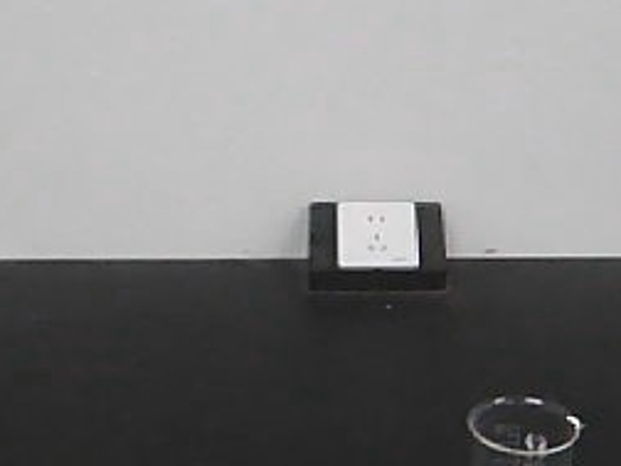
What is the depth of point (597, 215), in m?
1.350
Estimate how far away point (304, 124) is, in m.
1.315
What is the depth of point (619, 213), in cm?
134.8
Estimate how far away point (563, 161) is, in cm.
132.6
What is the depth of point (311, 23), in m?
1.267
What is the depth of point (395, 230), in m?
1.306
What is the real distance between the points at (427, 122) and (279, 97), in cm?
15.8
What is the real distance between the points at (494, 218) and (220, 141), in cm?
30.8
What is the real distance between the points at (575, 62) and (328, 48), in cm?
25.8
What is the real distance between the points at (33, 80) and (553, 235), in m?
0.581
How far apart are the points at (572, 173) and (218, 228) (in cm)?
39.0
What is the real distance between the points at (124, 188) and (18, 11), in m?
0.211
